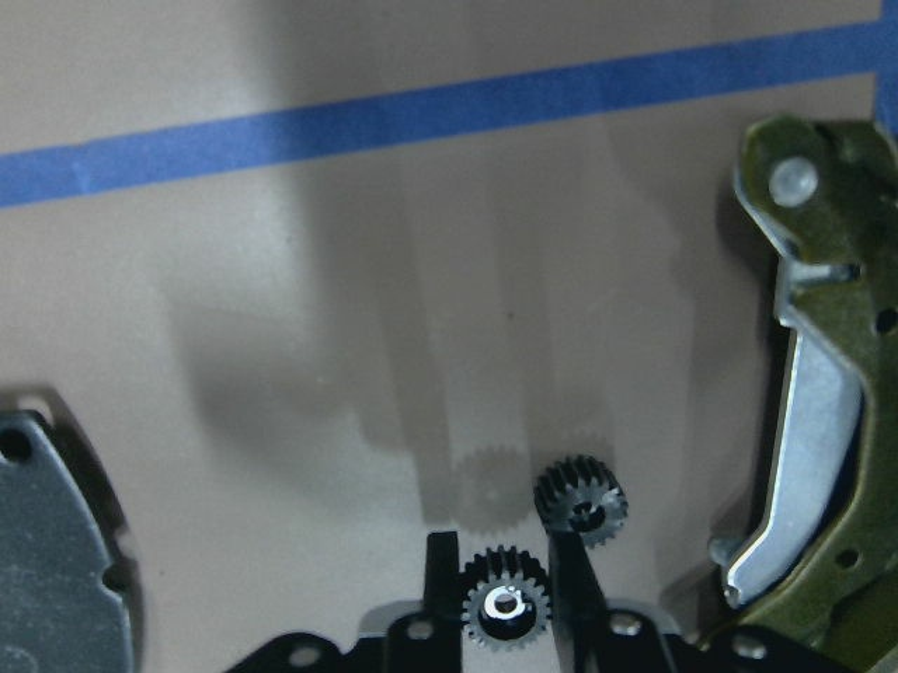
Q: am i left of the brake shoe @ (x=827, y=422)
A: yes
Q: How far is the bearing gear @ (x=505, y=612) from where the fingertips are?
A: 11 millimeters
